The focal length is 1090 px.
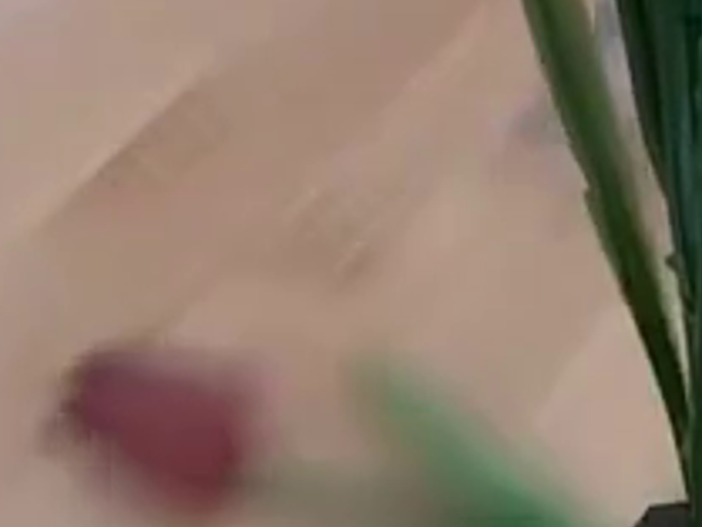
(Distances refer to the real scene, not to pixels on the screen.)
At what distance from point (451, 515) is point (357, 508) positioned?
2.5 centimetres

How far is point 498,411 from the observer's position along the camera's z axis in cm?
31.0

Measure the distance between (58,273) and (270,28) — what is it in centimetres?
10.6

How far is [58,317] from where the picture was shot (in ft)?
1.049

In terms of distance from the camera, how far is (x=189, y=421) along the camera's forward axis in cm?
30.5

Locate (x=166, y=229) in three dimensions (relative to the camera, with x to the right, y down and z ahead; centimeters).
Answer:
(-5.0, -0.8, 33.5)

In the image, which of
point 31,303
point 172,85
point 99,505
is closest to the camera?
point 99,505

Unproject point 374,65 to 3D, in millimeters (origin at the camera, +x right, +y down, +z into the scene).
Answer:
(10, -63, 368)

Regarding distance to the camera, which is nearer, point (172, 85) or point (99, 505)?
point (99, 505)

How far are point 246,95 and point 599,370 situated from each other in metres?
0.139

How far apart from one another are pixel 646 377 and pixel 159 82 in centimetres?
17.3

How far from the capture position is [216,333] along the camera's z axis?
0.319m

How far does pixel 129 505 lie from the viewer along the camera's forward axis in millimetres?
294

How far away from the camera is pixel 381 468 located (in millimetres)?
300

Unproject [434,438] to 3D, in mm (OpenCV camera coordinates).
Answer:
(24, 49, 305)

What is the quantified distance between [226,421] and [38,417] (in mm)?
47

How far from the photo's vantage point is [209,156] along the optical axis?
34.8cm

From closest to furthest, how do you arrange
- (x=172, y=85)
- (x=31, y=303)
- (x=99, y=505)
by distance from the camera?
(x=99, y=505), (x=31, y=303), (x=172, y=85)

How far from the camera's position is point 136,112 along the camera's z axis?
1.163ft

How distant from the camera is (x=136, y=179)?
34.2 cm

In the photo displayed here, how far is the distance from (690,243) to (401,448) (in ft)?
0.718

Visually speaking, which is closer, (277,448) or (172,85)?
(277,448)
